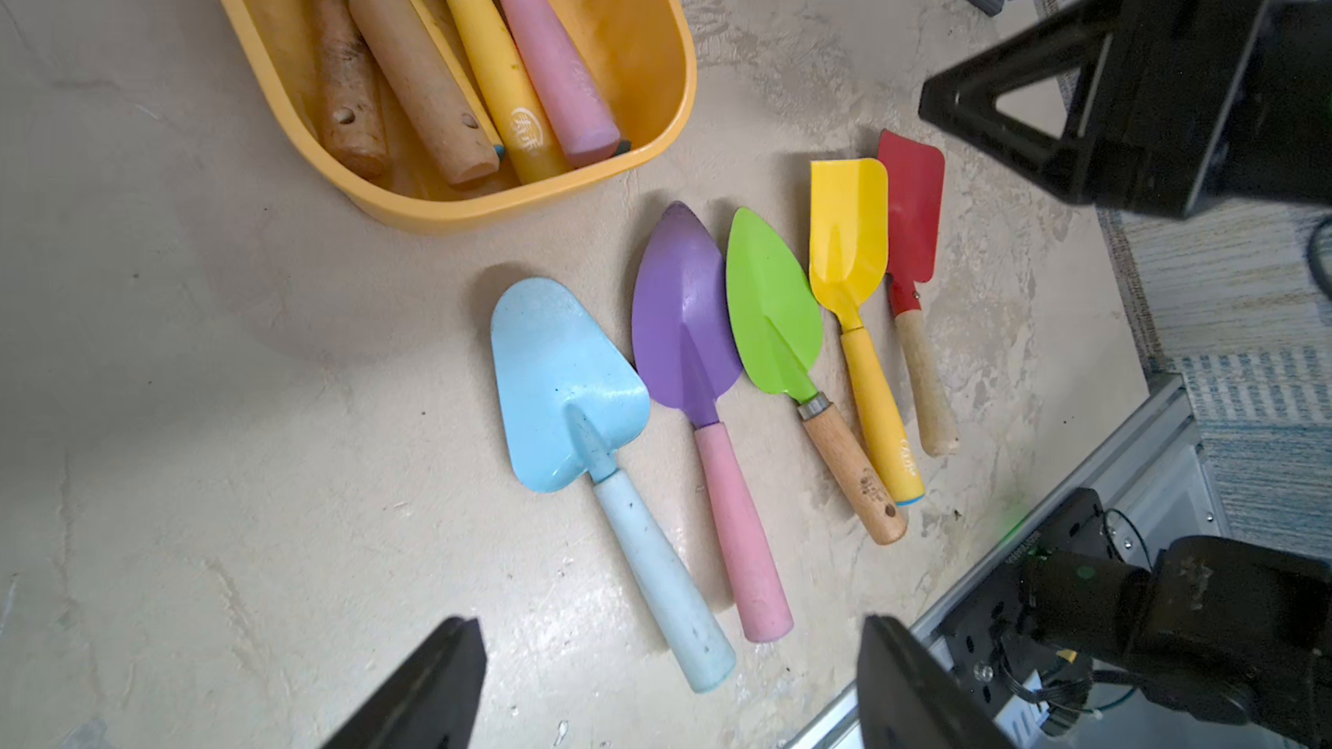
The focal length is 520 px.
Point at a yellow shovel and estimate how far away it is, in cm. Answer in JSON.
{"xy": [846, 254], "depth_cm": 32.7}
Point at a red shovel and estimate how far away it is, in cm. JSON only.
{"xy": [913, 160], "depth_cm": 36.1}
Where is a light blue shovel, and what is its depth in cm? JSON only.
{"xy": [576, 407], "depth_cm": 24.9}
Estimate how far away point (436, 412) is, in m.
0.231
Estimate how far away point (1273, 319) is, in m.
0.461
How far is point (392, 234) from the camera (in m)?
0.231
